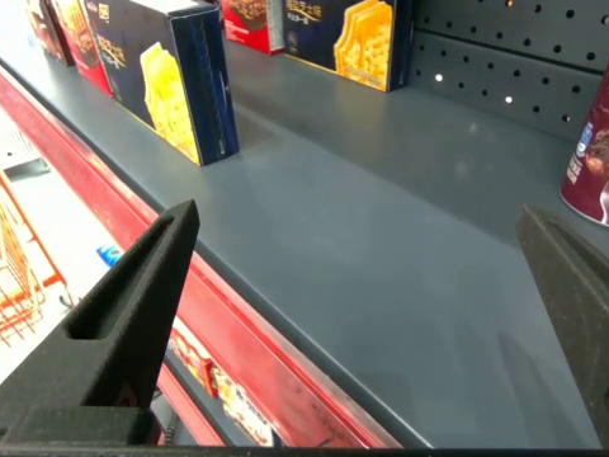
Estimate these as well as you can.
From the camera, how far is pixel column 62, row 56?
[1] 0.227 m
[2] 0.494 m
[2]
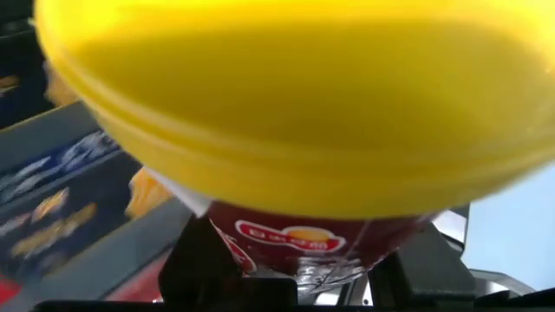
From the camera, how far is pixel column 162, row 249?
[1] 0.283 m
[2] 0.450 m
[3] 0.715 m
[1]
